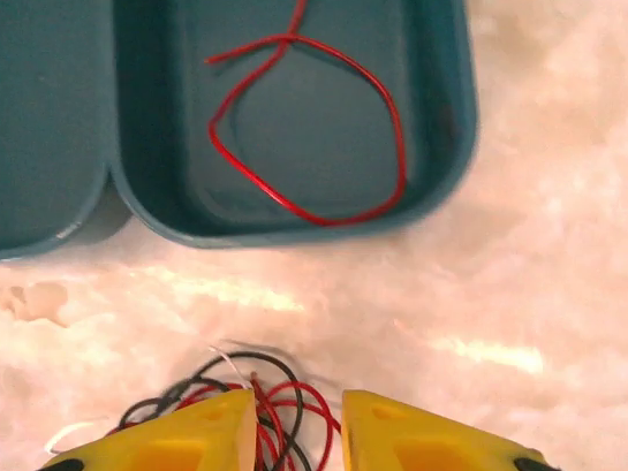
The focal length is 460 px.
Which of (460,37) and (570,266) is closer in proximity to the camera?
(460,37)

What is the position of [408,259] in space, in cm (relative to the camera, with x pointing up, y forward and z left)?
(-1.4, 25.6, -5.3)

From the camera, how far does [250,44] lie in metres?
0.27

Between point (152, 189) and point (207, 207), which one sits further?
point (207, 207)

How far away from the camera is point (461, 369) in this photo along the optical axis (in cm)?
24.8

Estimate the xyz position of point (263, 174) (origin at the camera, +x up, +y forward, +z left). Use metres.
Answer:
(0.035, 0.262, 0.029)

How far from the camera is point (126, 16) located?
0.725ft

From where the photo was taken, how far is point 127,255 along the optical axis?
0.27 metres

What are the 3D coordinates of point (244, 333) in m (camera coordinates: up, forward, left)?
(-0.057, 0.260, 0.040)

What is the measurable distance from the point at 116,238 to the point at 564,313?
25.9 cm

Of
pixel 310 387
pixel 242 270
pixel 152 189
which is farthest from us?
pixel 242 270

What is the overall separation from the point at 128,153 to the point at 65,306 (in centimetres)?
12.3

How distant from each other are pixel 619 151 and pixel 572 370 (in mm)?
121

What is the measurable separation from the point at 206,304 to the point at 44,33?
206mm

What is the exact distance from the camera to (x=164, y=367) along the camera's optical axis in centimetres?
26.2

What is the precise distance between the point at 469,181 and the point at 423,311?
77mm

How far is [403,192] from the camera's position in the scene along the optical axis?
252 mm

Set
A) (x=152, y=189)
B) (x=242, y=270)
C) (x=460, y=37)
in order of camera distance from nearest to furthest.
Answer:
(x=460, y=37) < (x=152, y=189) < (x=242, y=270)

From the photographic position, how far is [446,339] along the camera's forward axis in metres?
0.25

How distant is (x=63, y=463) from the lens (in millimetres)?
61

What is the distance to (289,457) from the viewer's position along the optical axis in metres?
0.25

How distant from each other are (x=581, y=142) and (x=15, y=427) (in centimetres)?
37.0
